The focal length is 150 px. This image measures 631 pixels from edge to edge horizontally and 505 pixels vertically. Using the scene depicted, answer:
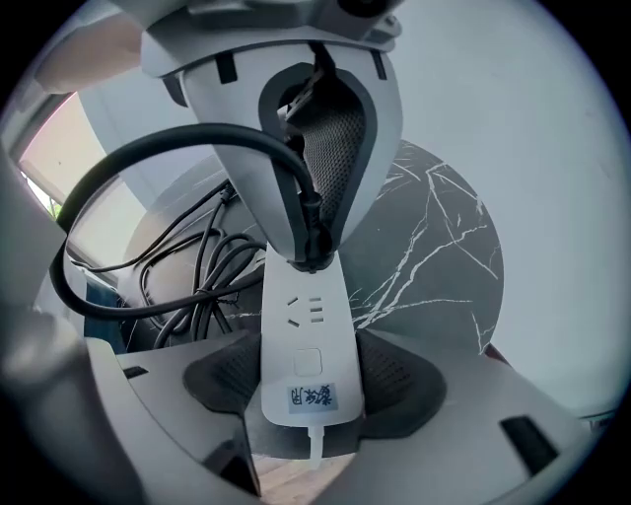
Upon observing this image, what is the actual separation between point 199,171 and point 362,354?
501 millimetres

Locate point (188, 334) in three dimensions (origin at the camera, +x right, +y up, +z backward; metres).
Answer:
(-0.117, -0.075, -0.104)

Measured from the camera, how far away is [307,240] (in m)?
0.079

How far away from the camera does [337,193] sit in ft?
0.237

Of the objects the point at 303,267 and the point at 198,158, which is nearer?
the point at 303,267

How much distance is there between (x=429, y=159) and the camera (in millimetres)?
268

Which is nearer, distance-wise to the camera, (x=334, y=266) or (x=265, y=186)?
(x=265, y=186)

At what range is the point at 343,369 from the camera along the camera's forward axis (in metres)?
0.069

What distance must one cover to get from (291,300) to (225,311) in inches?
2.85

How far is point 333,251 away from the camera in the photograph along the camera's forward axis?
0.293ft

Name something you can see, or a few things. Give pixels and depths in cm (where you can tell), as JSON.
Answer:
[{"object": "plug", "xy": [311, 252], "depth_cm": 8.8}, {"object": "power strip", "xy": [306, 335], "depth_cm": 8.1}, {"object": "cables", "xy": [202, 295]}]

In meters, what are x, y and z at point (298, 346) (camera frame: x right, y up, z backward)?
(-0.009, -0.053, -0.078)

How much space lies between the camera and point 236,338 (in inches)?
2.57

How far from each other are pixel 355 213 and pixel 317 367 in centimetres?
8.7

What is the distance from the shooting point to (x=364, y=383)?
0.215 ft

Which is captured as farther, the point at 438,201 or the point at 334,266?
the point at 438,201

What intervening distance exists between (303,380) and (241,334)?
42 millimetres

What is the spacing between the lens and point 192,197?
23.8 cm
